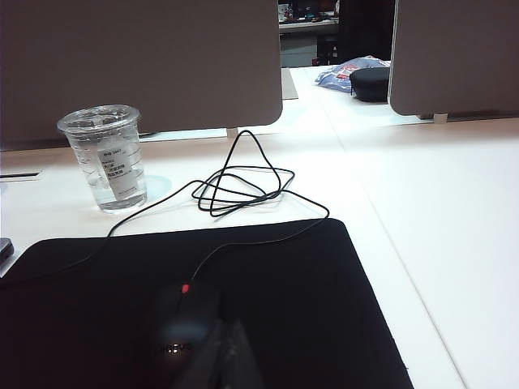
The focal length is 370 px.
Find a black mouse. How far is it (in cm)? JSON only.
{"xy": [182, 323], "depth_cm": 26.3}
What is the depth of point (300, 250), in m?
0.380
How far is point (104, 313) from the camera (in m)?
0.319
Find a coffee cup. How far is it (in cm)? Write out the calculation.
Position in the image: (105, 158)
Opposite edges: (95, 106), (116, 209)
Span in pixels = √((116 - 95)² + (209 - 106)²) = 105 px
True span ≈ 13.5 cm
Depth = focal length × true span / span in pixels = 370 × 13.5 / 105 = 47.6 cm
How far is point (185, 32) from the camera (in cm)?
63.0
